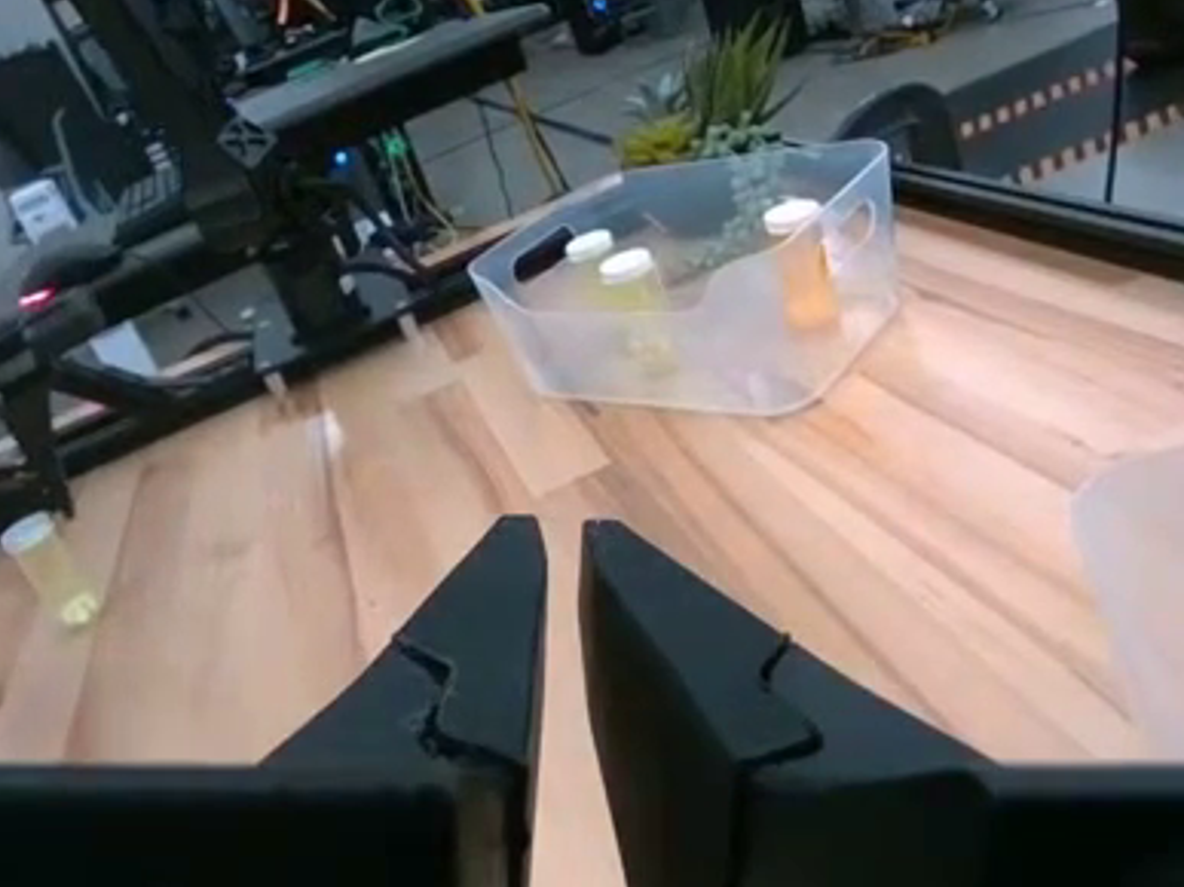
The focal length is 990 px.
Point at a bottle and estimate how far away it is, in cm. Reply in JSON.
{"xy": [32, 542], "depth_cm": 50.2}
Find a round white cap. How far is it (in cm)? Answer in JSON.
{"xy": [588, 246], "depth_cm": 55.8}
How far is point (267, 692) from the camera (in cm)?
40.7
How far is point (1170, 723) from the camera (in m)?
0.239
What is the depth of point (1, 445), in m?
0.759
